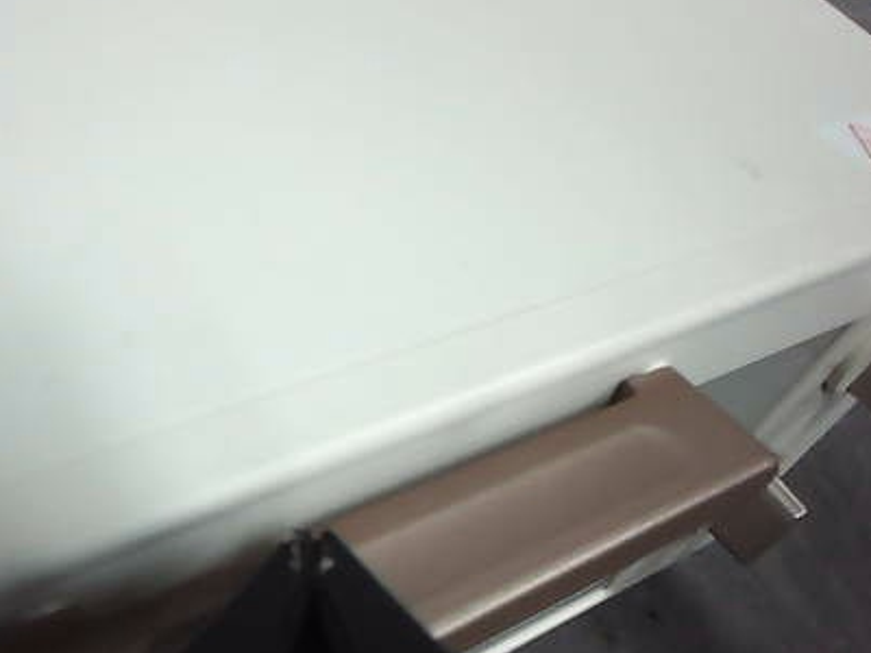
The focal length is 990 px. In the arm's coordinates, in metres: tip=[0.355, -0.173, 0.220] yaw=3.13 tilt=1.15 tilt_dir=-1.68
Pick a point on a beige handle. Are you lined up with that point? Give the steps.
Beige handle: pixel (556, 508)
Spot straight below the gripper: (309, 627)
Offset right in the image ≈ 0.041 m
Offset up in the image ≈ 0.027 m
Image right, in the arm's axes = (cos(yaw), sin(yaw)) = (cos(3.13), sin(3.13)) = (-1.000, 0.012)
Image up, in the arm's axes = (-sin(yaw), cos(yaw)) = (-0.012, -1.000)
Move = offset right · image right + offset up · image up = 0.041 · (-1.000, 0.012) + 0.027 · (-0.012, -1.000) = (-0.041, -0.027) m
Goal = tip + move = (0.355, -0.173) + (-0.041, -0.027) = (0.314, -0.200) m
Distance to move = √((-0.041)² + (-0.027)²) = 0.049 m
Lined up (within 0.02 m)? 0.049 ≥ 0.02, so no
